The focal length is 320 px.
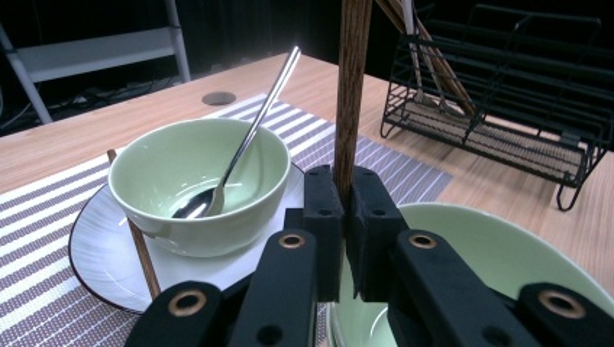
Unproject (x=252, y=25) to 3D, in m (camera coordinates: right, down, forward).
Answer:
(-0.407, -1.103, 2.313)

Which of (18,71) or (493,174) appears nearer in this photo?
(493,174)

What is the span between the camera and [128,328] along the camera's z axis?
198mm

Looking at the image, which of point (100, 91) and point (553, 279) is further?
point (100, 91)

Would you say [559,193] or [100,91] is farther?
[100,91]

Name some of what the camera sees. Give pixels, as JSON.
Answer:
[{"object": "brown wooden chopstick", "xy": [351, 87]}]

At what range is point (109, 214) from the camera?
248 millimetres

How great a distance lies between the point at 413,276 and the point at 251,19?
100.12 inches

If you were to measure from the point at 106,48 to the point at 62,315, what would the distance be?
1.74 meters

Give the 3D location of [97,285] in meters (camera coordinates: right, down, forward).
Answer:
(-0.129, 0.068, 0.191)

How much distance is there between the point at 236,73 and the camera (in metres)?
0.55

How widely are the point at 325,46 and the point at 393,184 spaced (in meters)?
1.30

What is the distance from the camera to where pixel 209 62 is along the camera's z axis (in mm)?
2221

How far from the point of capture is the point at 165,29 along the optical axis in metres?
1.73

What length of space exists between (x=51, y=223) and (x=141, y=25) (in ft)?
6.11

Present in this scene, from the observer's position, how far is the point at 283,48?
1473 mm

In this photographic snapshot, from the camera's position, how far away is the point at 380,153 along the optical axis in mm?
370

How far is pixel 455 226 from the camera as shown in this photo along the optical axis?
0.591 feet
